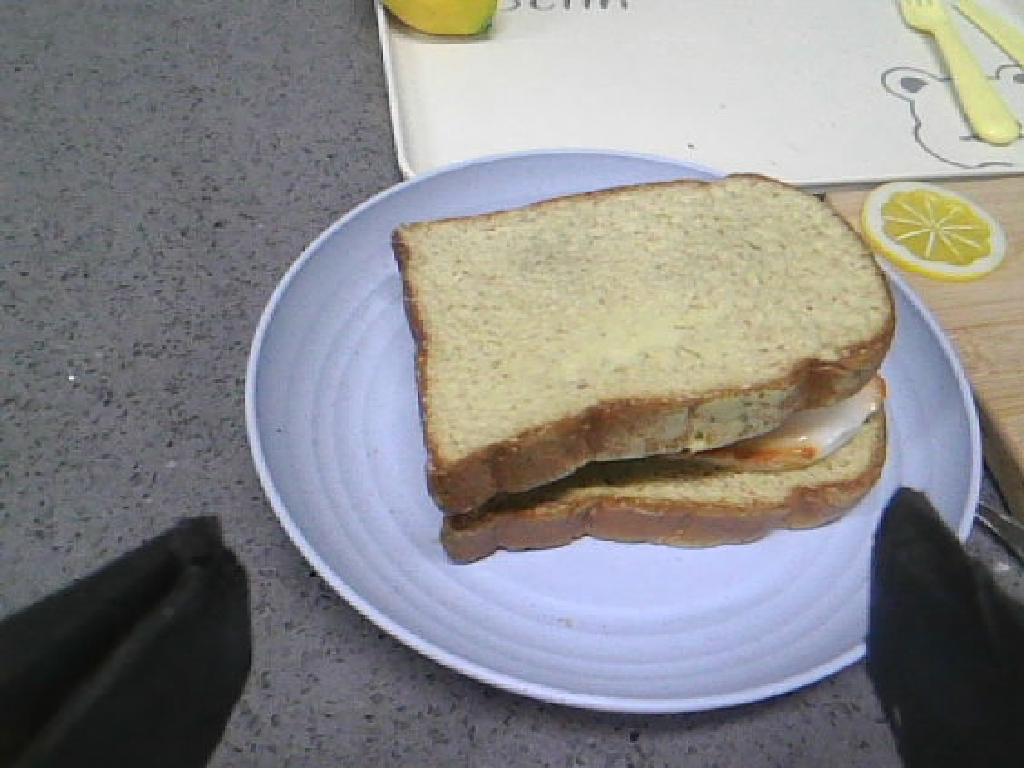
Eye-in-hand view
Input: Width across the bread at (643, 318), please. [centimeters] No need to be exact. Don't use digits.
Output: Fourteen centimetres.
Input: Depth check: which is nearer the camera, the tray at (812, 95) or the bread at (643, 318)?
Output: The bread.
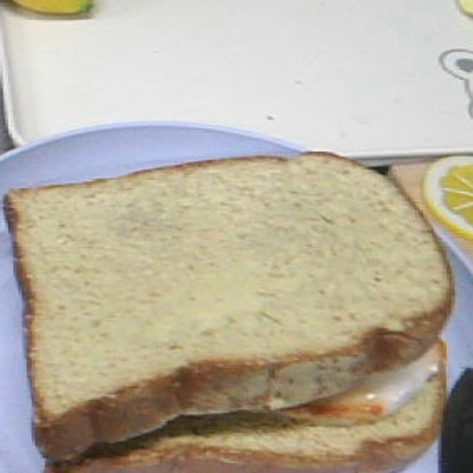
Input: Depth check: which is nearer the camera, the tray at (317, 34) or the bread at (235, 283)?
Output: The bread.
